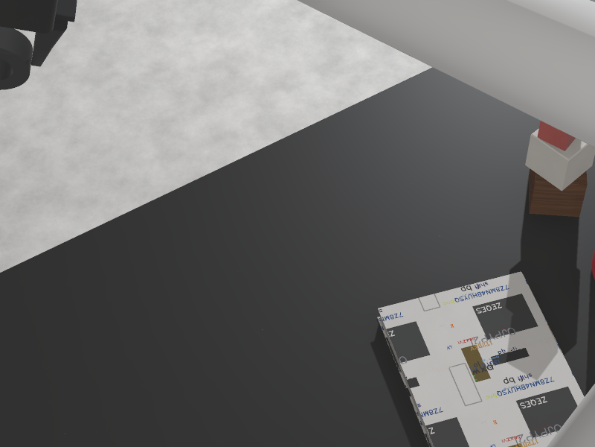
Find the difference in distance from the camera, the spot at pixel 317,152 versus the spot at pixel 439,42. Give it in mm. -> Around 740 millimetres
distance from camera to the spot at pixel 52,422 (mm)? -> Around 1000 millimetres
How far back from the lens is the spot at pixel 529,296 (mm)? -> Around 1049 millimetres
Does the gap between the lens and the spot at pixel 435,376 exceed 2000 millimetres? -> Nope
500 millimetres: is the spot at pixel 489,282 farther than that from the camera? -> Yep
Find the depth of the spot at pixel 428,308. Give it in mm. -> Around 1043 millimetres
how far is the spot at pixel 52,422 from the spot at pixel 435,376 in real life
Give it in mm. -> Around 302 millimetres
